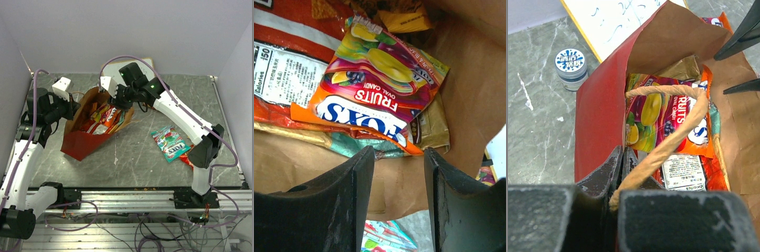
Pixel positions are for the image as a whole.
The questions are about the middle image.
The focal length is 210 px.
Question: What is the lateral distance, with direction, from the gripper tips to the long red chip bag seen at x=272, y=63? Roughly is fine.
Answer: left 12 centimeters

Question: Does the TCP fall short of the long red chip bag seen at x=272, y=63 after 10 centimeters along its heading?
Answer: nope

